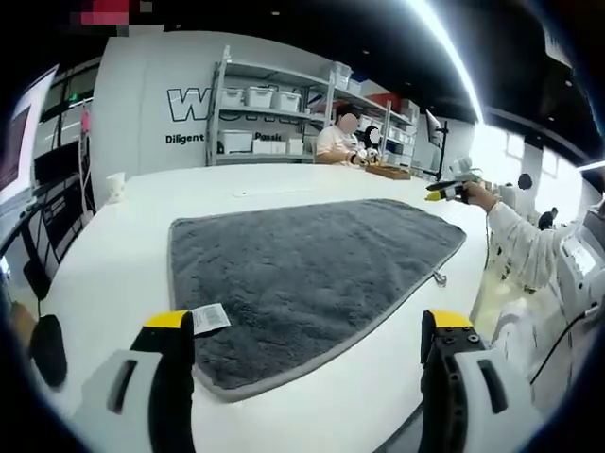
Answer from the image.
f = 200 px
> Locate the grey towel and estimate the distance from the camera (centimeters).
(x=312, y=274), 26.1 centimeters
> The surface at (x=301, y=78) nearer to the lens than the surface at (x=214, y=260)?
no
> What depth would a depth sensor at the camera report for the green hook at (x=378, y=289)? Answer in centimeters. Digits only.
no green hook in view
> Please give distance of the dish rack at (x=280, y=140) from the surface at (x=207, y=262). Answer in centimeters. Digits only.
not found
